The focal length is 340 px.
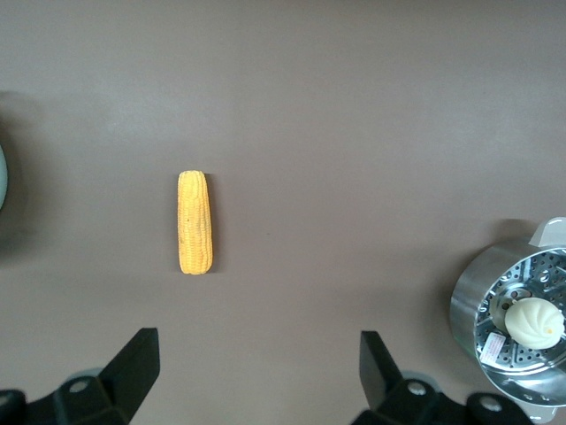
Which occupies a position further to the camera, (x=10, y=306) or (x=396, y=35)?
(x=10, y=306)

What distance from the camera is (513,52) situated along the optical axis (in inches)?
19.97

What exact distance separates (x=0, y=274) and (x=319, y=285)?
1.698 feet

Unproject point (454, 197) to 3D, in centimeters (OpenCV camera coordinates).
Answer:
(26.5, -2.6, 53.4)

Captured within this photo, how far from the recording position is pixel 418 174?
1.739 ft

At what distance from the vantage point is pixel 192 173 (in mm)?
501

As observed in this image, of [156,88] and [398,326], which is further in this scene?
[398,326]

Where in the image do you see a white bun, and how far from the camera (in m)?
(531, 320), 0.507 m

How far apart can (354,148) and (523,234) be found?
305mm

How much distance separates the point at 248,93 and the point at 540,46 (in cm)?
44.1

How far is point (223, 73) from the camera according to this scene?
0.512 m

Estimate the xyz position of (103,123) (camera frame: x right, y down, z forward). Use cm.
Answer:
(-28.0, -13.9, 52.1)

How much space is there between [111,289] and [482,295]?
1.854ft

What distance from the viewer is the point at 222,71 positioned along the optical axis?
512mm

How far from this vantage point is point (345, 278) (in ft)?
1.807

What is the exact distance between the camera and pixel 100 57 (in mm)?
509

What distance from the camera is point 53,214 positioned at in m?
0.538

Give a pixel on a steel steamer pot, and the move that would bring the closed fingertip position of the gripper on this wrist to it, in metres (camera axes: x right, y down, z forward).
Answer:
(468, 310), offset (0.280, 0.082, 0.336)

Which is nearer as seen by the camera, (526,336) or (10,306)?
(526,336)
